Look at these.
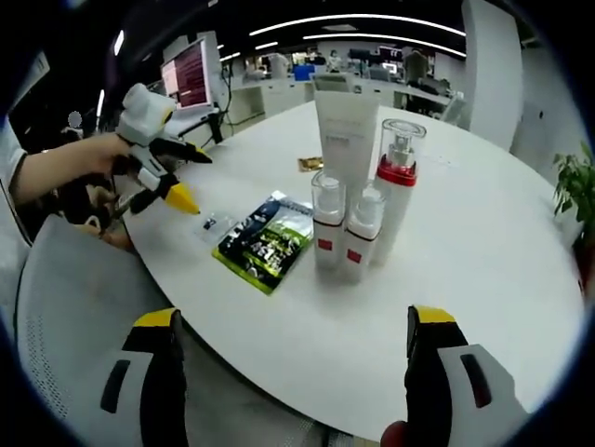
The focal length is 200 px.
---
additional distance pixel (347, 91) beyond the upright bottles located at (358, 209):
1.432 metres
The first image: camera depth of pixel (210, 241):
0.294 metres
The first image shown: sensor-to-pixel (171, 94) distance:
0.524 metres
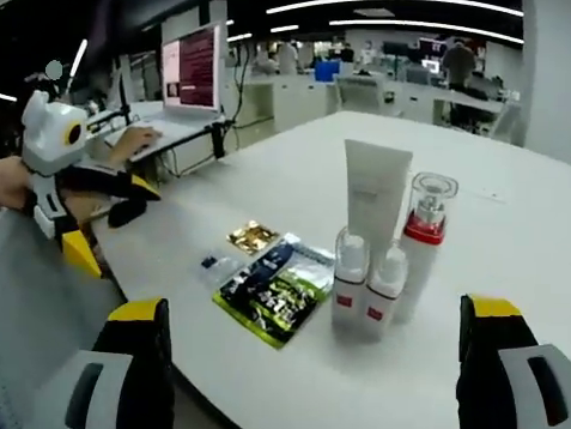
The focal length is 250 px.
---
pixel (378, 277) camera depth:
0.197 metres
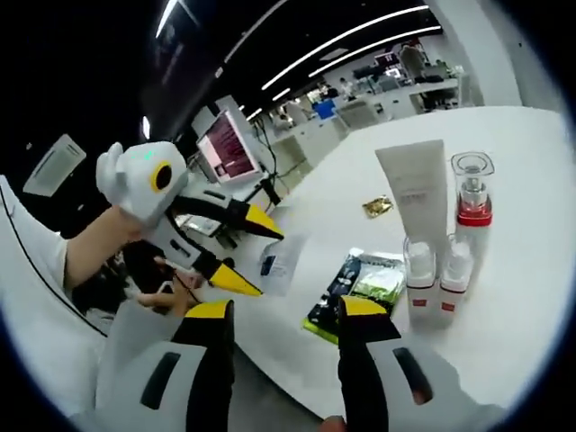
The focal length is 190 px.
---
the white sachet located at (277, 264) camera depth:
0.184 metres
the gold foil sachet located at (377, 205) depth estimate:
0.387 metres
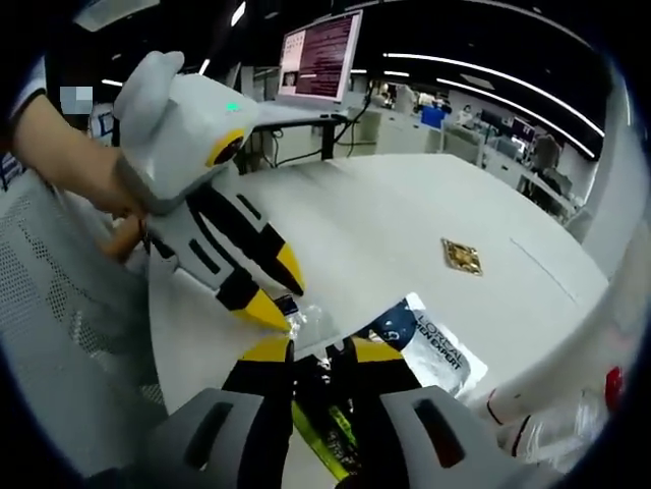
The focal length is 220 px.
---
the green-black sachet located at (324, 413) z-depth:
0.119 metres
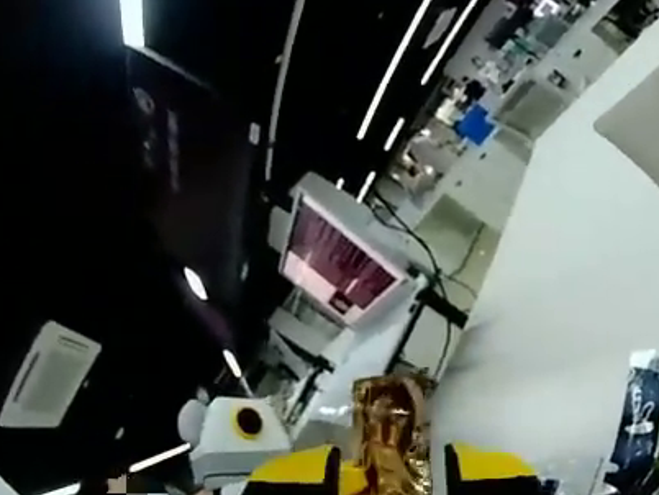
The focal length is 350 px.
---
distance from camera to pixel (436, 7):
4.221 metres
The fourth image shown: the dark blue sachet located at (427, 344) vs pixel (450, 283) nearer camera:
The dark blue sachet located at (427, 344)
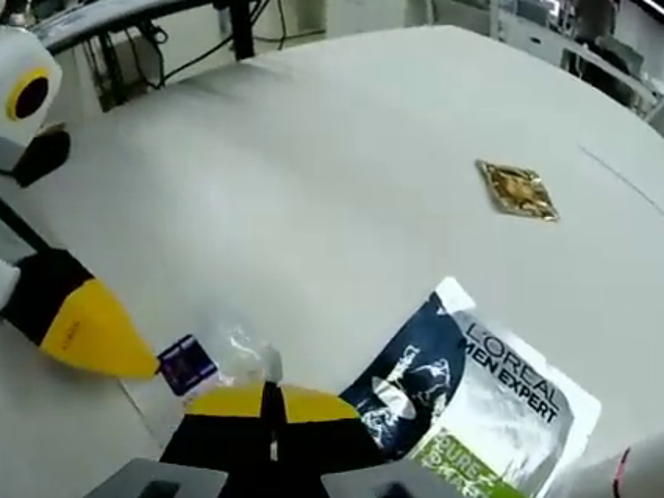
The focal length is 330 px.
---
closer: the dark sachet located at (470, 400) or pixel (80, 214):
The dark sachet located at (470, 400)
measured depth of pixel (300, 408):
0.090 metres
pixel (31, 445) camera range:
0.084 metres
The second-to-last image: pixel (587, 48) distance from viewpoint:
1.431 metres
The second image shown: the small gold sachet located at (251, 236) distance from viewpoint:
0.414 metres
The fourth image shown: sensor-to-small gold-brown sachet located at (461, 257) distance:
0.264 metres
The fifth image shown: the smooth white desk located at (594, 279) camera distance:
0.310 metres
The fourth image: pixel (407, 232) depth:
0.301 metres
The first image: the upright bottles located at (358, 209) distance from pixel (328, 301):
0.112 metres
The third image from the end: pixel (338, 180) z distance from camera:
0.424 metres
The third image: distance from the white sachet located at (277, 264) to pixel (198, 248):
0.080 metres
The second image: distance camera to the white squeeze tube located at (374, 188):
0.210 metres
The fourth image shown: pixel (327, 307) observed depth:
0.197 metres
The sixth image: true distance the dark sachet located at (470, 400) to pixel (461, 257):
0.086 metres
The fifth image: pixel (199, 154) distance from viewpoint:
0.544 metres
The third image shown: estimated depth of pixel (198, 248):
0.173 metres
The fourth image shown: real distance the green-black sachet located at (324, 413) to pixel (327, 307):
0.099 metres
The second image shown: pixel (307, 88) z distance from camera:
2.563 metres
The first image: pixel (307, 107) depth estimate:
0.862 metres
